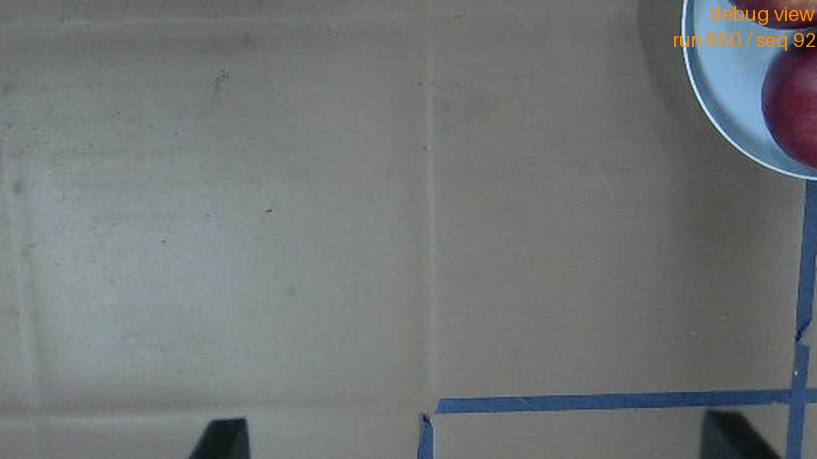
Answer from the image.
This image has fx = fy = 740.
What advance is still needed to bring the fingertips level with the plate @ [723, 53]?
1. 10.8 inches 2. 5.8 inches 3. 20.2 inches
1.
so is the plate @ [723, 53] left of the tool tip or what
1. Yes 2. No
2.
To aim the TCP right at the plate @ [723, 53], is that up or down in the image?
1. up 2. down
1.
